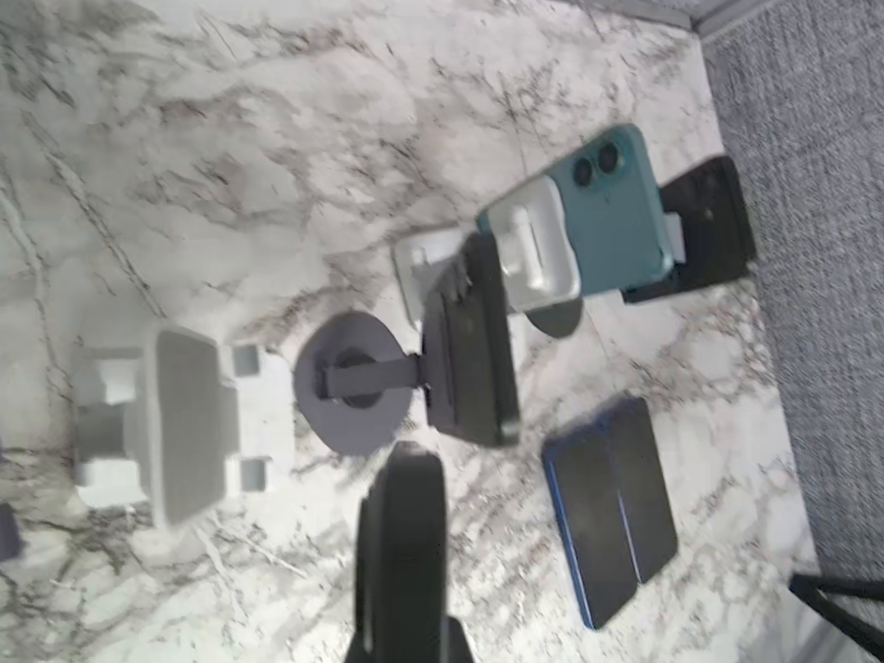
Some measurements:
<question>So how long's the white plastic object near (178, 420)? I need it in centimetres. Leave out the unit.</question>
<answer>11.0</answer>
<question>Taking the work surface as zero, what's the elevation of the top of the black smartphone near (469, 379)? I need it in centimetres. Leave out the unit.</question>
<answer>18.1</answer>
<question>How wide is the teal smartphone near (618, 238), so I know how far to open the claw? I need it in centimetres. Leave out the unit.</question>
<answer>5.2</answer>
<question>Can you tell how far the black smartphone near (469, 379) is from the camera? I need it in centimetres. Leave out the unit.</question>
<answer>20.3</answer>
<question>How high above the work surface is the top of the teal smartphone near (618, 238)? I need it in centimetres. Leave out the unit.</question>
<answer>17.2</answer>
